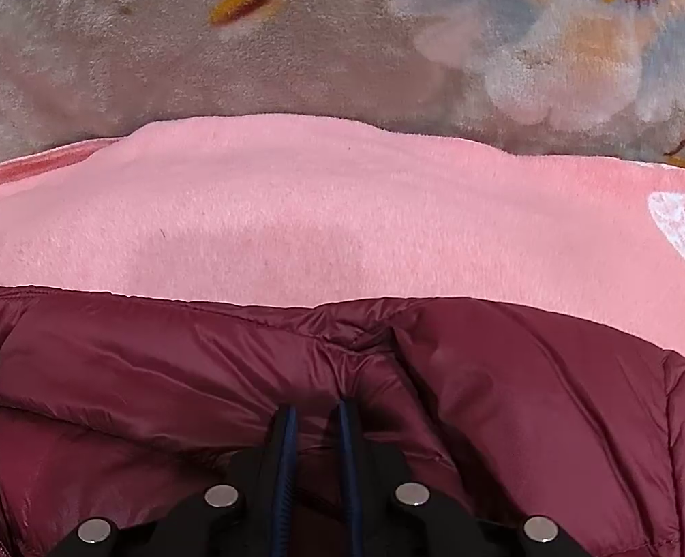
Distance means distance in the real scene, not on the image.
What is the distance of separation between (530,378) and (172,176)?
0.185m

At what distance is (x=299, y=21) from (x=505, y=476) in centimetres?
21.6

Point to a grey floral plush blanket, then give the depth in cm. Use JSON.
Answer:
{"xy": [251, 1], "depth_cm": 17.6}

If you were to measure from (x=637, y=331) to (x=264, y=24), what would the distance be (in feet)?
0.746

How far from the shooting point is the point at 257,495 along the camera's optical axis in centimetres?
7.6

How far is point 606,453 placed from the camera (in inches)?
3.32

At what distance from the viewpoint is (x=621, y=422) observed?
8.9 cm

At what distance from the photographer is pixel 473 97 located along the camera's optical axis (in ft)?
0.748

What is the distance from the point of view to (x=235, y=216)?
0.559 ft

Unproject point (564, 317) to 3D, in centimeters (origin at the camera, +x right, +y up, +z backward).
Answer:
(6.5, -1.0, -11.1)

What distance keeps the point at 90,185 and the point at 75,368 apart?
0.137 meters

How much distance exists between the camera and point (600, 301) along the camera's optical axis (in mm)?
151

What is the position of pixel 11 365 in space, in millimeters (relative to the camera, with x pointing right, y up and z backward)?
(-128, -32, -123)

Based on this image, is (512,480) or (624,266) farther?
(624,266)

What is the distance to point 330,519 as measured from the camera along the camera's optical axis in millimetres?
94

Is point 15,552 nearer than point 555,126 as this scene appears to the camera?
Yes

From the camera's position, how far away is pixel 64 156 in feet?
0.847

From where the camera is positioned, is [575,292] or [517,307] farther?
[575,292]
